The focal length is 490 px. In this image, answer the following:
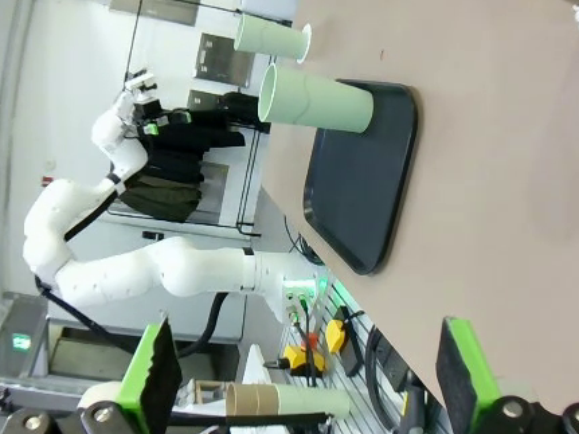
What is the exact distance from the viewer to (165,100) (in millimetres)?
4242

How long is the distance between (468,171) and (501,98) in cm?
8.4

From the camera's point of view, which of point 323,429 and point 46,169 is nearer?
point 323,429

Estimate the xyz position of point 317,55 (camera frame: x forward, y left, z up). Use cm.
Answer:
(99.7, -6.0, 34.3)

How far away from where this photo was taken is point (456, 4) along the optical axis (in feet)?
1.713

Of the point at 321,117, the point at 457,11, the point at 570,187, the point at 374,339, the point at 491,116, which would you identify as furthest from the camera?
the point at 374,339

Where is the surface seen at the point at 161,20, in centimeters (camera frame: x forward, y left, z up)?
(403.6, 115.6, 175.4)

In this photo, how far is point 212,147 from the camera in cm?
425.1

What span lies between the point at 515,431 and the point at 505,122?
407 mm

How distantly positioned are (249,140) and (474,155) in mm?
4175

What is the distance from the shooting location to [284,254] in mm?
1207

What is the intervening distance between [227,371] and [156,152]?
8.149 ft

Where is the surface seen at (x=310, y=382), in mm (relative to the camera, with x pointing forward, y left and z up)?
(1105, -50, -390)

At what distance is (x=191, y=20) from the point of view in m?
4.096

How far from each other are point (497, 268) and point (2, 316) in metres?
5.211

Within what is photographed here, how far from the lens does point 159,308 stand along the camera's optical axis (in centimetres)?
457.2

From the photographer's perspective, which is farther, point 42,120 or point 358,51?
point 42,120

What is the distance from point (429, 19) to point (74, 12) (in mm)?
4192

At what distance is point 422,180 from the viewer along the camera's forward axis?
1.851 ft

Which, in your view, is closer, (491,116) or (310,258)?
(491,116)

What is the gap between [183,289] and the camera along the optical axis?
1101 mm

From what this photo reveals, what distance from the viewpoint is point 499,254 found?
423mm

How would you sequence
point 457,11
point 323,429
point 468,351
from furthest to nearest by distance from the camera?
point 323,429 → point 457,11 → point 468,351
